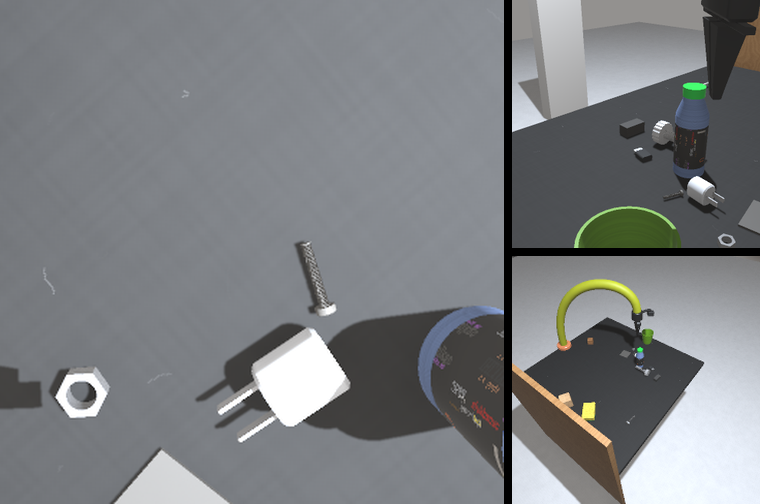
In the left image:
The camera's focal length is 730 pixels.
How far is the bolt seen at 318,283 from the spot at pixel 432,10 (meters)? 0.106 m
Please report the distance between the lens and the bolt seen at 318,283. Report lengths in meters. 0.267 m
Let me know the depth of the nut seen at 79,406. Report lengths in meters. 0.266 m
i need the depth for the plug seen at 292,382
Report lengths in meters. 0.248 m
